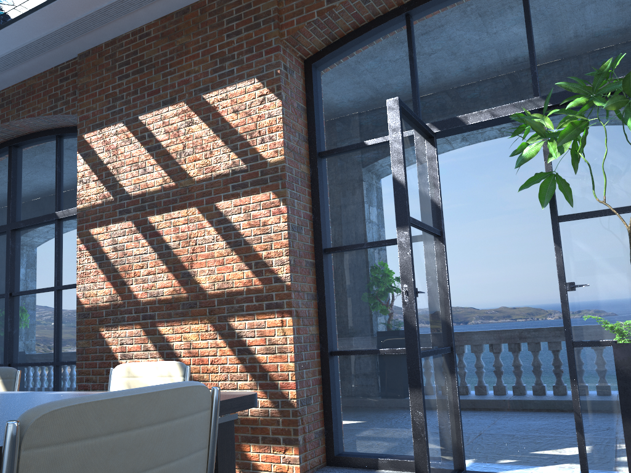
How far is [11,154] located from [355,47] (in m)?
4.66

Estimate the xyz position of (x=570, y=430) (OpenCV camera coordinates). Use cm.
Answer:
(236, 160, 507)

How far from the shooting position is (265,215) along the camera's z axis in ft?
14.0

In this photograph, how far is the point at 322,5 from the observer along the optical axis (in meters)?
4.22

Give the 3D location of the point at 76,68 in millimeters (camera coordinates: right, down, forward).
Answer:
(-2468, -1967, 5643)

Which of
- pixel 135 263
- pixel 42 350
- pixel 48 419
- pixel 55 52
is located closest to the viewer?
pixel 48 419

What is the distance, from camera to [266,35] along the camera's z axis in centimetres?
443

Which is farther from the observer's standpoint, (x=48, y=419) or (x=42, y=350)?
(x=42, y=350)

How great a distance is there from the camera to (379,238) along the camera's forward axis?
169 inches

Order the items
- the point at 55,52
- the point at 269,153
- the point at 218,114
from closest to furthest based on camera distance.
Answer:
the point at 269,153 < the point at 218,114 < the point at 55,52

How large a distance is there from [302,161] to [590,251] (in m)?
2.24

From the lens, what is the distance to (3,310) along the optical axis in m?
6.62

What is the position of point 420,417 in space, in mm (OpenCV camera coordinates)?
(607, 923, 3156)

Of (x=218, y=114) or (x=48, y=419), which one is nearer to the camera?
(x=48, y=419)

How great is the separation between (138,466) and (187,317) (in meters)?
3.50

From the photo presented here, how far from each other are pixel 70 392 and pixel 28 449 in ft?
5.75

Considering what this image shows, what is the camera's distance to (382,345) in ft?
13.8

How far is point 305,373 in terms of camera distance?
13.5 feet

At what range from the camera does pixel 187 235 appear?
4.64m

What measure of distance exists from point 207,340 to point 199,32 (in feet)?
8.77

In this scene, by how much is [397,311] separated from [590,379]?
1.37 m

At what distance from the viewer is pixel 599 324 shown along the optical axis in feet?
11.5

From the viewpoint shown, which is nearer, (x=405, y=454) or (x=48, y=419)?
(x=48, y=419)
